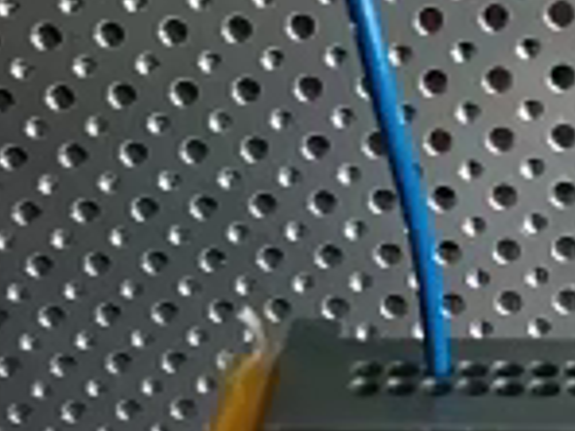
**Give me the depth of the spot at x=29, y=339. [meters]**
0.436 m

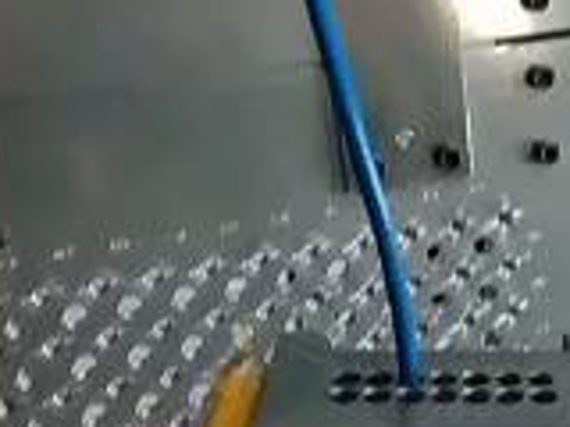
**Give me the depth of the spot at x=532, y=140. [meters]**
0.421 m

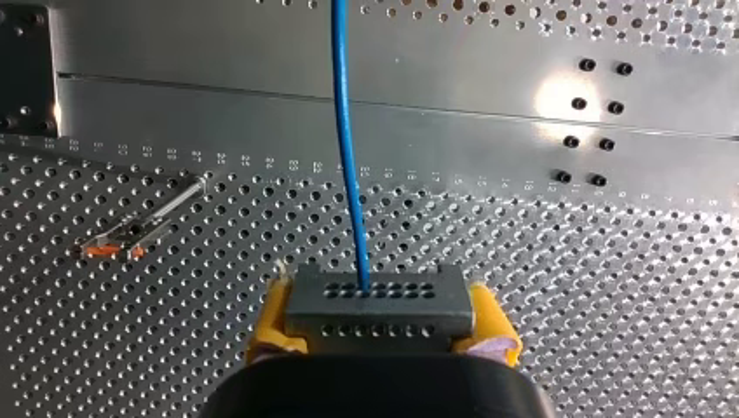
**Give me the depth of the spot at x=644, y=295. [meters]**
0.478 m

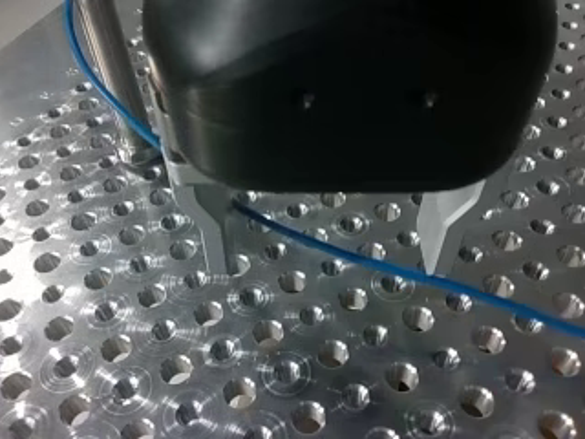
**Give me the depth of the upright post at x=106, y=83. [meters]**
0.197 m

